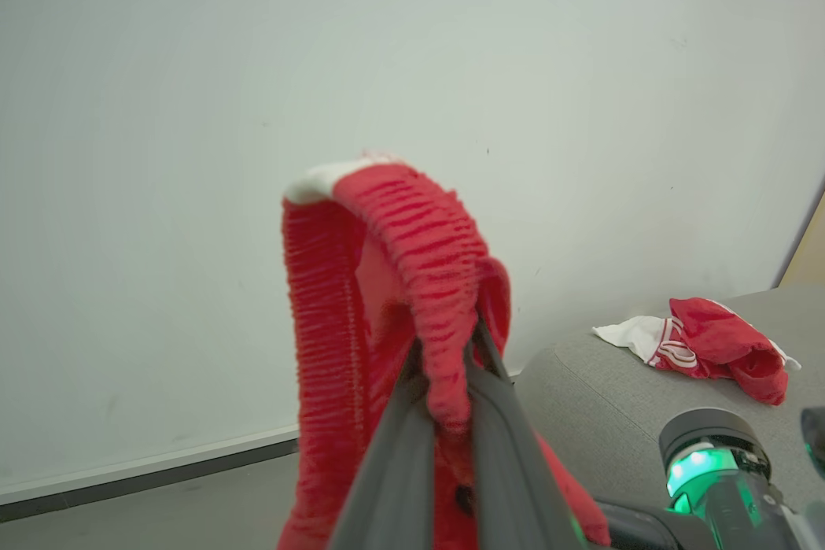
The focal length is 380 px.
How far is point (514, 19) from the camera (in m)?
0.603
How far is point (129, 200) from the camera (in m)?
0.482
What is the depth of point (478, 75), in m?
0.617
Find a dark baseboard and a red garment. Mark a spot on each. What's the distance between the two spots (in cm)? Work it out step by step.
Dark baseboard: at (34, 509), depth: about 57.8 cm
Red garment: at (737, 356), depth: about 48.3 cm
Difference in the image plane: about 108.0 cm
Depth difference = 57.8 - 48.3 = 9.5 cm
Distance = sqrt(difference in the image plane^2 + depth difference^2) = sqrt(108.0^2 + 9.5^2) = 108.4 cm
